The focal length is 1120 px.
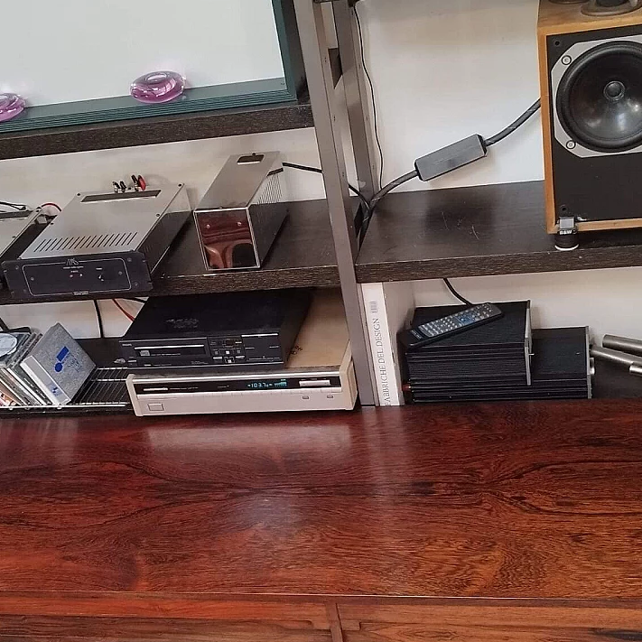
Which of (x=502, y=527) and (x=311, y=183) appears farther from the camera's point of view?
(x=311, y=183)

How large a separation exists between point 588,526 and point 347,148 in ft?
2.49

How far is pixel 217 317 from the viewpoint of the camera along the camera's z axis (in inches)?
72.8

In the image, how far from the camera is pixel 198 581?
1527 mm

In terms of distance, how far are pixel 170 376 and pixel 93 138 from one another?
1.34 ft

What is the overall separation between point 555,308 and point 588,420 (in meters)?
0.30

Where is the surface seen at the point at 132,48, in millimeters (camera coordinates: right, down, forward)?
(-293, -422, 1750)

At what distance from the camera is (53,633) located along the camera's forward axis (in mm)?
1625

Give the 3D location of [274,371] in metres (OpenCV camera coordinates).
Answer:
(-0.07, 0.08, 1.81)

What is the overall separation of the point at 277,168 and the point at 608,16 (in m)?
0.62

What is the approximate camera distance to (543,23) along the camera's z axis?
1528 millimetres

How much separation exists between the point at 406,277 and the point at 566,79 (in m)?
0.37

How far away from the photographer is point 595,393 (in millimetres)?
1891

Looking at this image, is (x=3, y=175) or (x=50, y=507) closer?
(x=50, y=507)

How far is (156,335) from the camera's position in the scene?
6.00 feet

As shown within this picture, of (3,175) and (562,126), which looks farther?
(3,175)

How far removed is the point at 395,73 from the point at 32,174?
697 millimetres

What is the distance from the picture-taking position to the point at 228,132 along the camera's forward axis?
5.44 ft

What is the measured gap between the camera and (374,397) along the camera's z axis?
1862mm

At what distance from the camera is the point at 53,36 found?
176 centimetres

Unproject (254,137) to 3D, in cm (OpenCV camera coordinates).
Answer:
(-12, -31, 194)
